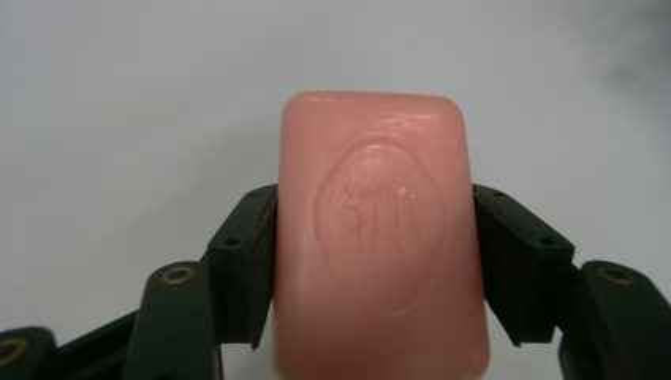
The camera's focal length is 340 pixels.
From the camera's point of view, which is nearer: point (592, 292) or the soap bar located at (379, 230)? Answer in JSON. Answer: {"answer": "point (592, 292)"}
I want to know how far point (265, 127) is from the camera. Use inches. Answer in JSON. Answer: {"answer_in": 6.5}
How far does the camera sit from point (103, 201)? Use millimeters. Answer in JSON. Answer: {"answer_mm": 148}
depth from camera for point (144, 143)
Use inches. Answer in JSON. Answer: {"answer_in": 6.2}
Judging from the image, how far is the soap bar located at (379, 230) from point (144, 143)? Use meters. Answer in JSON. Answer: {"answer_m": 0.129}
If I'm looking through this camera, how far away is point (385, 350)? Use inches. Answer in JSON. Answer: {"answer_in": 3.0}
